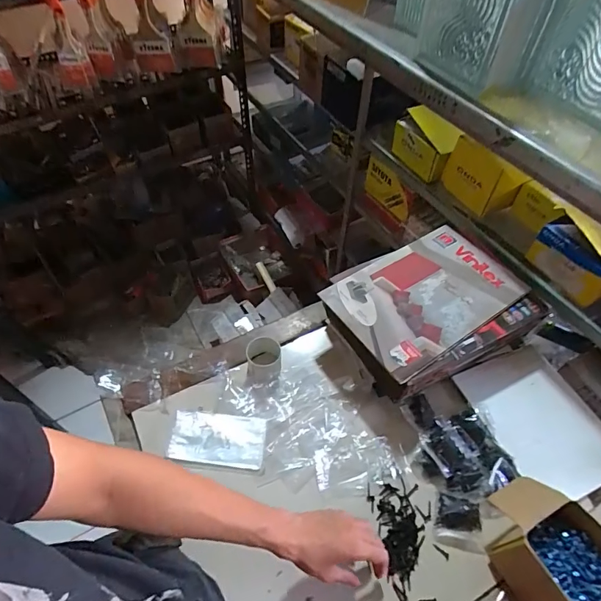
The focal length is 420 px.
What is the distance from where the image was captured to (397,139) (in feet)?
3.433

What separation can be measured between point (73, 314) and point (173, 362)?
1177 millimetres

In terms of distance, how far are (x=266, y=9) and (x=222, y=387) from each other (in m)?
1.205

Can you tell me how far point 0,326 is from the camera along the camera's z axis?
157.5 cm

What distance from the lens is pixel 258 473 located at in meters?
0.647

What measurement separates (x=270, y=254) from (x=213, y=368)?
115.4 centimetres

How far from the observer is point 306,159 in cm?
163.1

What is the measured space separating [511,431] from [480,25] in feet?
2.240

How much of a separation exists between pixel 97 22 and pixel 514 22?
3.624 feet

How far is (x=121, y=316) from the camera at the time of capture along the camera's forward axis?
173.9 centimetres

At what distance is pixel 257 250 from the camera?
186.5 centimetres

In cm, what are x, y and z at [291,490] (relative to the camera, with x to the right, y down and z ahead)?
(-1.4, 29.0, 63.4)

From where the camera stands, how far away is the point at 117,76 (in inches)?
52.12

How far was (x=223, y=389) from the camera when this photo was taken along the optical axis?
728 millimetres

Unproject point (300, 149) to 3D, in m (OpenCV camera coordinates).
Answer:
(0.001, -0.595, 1.638)

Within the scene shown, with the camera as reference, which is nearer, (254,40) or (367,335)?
(367,335)

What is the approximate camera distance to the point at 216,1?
4.188 ft

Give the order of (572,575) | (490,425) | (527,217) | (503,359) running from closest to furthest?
(572,575) → (490,425) → (503,359) → (527,217)

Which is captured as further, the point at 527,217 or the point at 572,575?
the point at 527,217

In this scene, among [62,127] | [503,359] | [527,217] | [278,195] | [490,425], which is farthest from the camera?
[278,195]

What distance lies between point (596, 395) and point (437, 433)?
1.365 feet

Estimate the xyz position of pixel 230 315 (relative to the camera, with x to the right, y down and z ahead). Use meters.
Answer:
(-0.281, 0.060, 1.665)

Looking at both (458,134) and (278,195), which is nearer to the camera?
(458,134)
